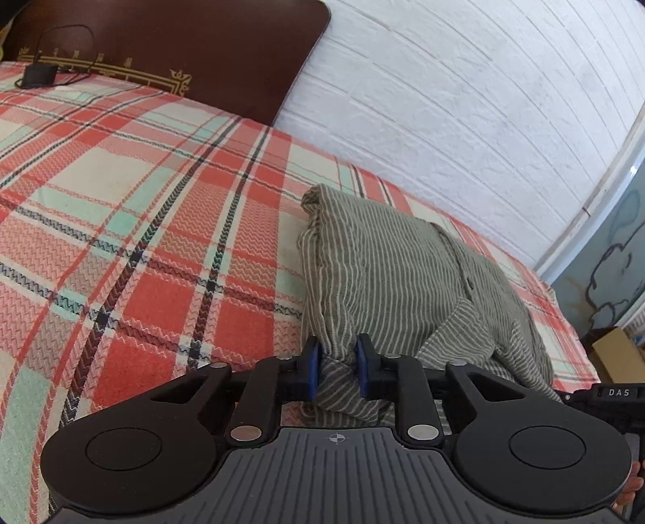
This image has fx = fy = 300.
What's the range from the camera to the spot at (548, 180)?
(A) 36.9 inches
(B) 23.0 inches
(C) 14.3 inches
B
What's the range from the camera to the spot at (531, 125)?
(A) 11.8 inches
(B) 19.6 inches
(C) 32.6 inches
B
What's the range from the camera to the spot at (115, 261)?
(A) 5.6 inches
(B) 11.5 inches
A
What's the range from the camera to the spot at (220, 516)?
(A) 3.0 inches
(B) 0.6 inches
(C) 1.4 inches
C
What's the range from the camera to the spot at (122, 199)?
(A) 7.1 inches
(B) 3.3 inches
A
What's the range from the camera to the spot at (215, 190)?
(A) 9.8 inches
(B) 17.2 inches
A
